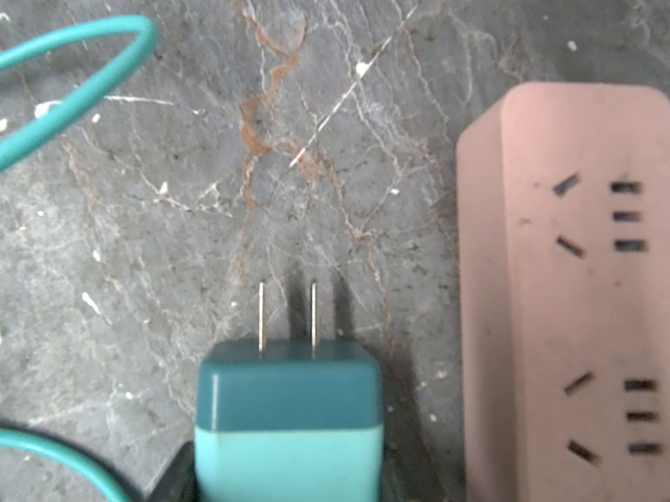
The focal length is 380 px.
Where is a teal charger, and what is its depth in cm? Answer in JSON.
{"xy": [290, 399], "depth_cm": 7.4}
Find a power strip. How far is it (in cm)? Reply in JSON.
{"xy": [585, 446], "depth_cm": 8.3}
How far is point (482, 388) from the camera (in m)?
0.095
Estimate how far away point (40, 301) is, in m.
0.105
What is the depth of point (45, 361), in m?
0.104
